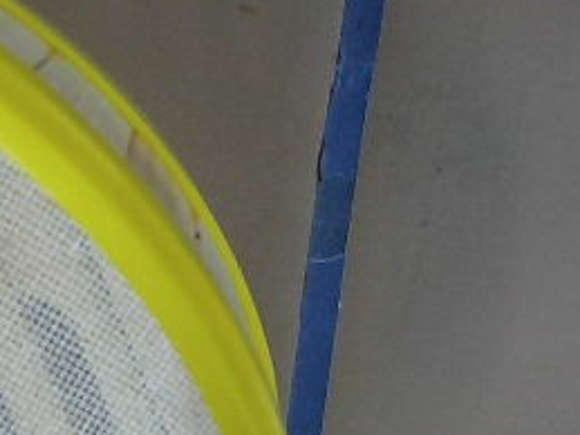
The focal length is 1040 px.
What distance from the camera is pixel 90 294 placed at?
15.4cm

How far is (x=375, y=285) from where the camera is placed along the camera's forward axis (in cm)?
28.4

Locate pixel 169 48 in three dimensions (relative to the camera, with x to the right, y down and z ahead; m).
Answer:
(-0.030, -0.042, 0.260)

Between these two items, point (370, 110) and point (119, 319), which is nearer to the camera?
point (119, 319)

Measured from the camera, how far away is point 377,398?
29.2 centimetres

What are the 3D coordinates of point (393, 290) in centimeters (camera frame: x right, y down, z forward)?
(2.8, 2.0, 28.5)

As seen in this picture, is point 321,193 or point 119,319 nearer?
point 119,319

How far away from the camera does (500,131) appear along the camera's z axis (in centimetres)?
27.8

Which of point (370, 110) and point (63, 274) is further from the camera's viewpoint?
point (370, 110)

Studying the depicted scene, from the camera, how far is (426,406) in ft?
0.97

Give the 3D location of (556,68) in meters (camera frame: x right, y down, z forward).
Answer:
(0.069, -0.039, 0.276)

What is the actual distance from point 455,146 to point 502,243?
0.099ft

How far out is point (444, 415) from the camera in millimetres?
296

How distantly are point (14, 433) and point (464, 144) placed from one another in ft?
0.51

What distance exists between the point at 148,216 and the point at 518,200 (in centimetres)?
17.6

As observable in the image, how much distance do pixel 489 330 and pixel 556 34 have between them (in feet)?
0.27

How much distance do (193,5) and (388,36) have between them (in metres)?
0.05

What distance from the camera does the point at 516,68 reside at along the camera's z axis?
0.27m

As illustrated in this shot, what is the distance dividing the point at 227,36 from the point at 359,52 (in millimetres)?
34

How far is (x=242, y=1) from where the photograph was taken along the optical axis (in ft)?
0.85

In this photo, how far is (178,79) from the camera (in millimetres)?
262
